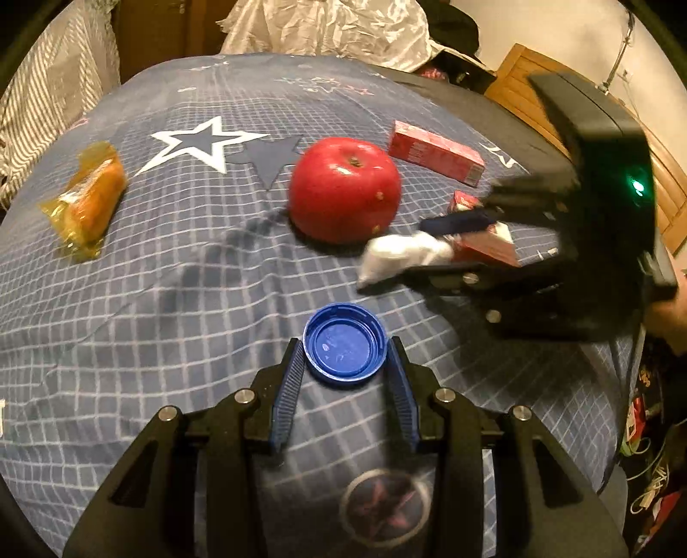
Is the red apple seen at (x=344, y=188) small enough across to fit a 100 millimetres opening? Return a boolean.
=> True
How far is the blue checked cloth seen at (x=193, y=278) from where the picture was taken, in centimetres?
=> 12.9 centimetres, roughly.
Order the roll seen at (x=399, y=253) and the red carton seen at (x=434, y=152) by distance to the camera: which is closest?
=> Going with the roll.
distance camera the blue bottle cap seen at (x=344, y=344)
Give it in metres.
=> 0.124 metres.
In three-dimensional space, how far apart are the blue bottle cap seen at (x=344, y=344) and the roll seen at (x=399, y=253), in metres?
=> Best guess: 0.059 metres.
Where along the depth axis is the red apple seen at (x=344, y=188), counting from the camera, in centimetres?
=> That's 14.9 centimetres.
